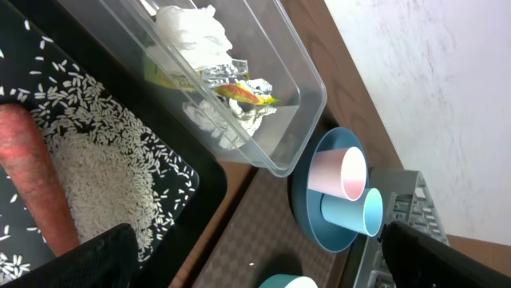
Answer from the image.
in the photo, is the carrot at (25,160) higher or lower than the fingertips In the photo, the carrot at (25,160) appears higher than the fingertips.
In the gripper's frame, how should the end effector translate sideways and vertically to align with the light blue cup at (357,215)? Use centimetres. To line the gripper up with the light blue cup at (357,215) in its own frame, it should move 15.3 cm right and 20.0 cm down.
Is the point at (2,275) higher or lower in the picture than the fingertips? The point at (2,275) is lower in the picture.
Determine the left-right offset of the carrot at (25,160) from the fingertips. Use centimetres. That's 15.7 cm left.
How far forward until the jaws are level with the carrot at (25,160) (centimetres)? Still 8.1 cm.
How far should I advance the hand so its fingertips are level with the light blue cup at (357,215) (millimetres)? The light blue cup at (357,215) is 238 mm ahead.
